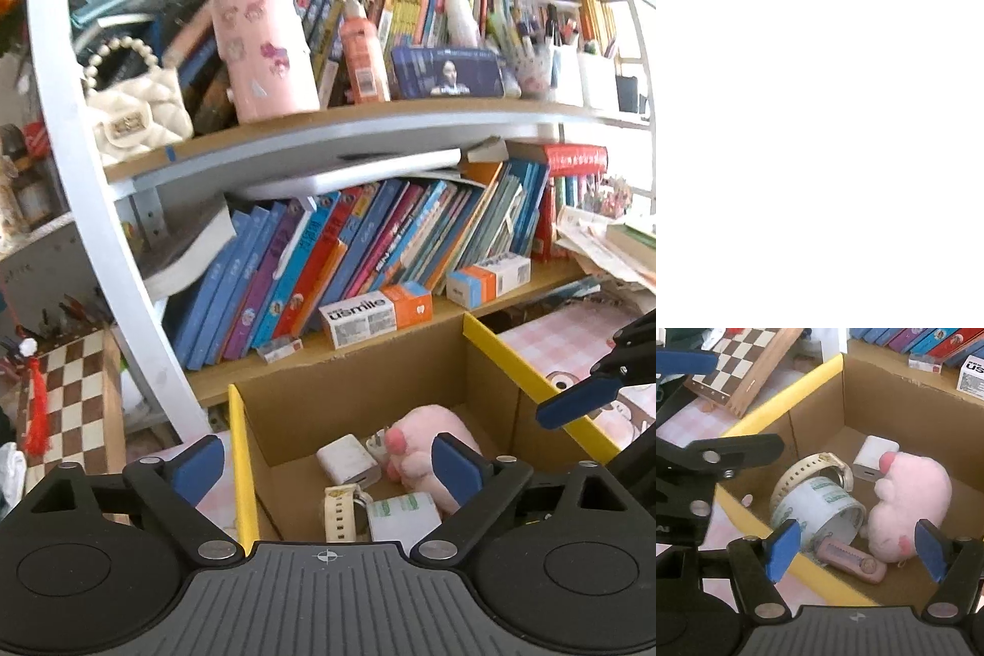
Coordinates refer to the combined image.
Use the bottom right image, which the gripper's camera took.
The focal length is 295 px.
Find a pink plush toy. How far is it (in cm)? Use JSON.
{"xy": [911, 498], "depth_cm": 25.4}
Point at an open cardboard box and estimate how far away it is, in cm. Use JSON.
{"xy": [897, 406], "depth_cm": 33.7}
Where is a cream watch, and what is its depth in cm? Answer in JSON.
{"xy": [810, 469], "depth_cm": 27.7}
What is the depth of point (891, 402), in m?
0.339
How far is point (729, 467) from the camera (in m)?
0.117
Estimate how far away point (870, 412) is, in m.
0.373
